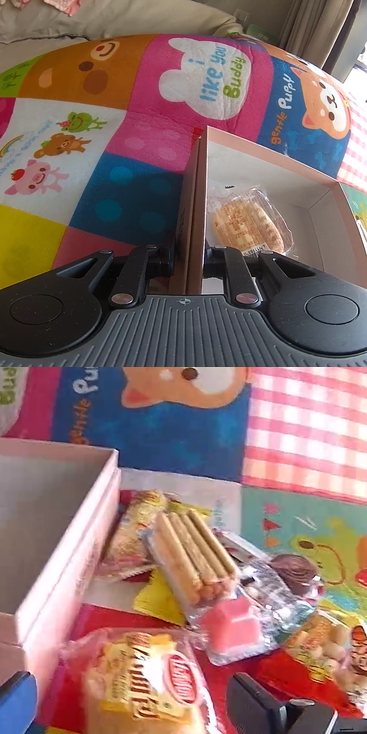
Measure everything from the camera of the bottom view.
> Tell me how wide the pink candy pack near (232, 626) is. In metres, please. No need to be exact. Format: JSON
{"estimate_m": 0.03}
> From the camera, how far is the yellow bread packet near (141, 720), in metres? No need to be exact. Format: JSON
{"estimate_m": 0.18}
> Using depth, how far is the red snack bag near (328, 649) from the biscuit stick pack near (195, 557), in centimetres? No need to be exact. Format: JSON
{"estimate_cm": 10}
